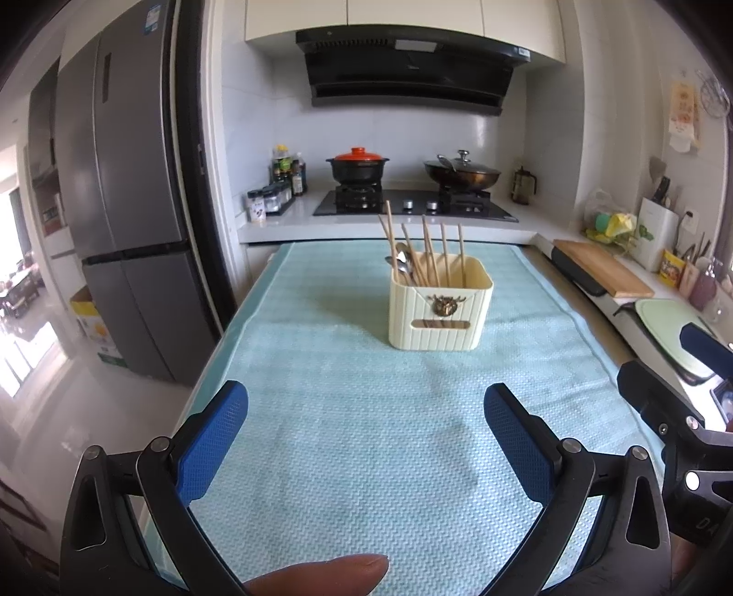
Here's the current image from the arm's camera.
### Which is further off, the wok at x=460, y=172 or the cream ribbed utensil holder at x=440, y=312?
the wok

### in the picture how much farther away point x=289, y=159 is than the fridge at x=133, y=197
approximately 42.3 centimeters

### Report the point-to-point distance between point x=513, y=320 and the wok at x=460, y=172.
approximately 64.0 centimeters

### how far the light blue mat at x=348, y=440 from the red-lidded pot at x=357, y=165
approximately 94.2 centimeters

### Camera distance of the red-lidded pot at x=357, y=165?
approximately 97.4 centimeters

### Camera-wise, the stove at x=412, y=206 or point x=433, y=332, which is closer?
point x=433, y=332

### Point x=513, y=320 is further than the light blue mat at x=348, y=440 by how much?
approximately 19.4 centimeters

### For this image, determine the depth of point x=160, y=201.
approximately 73.8 centimeters

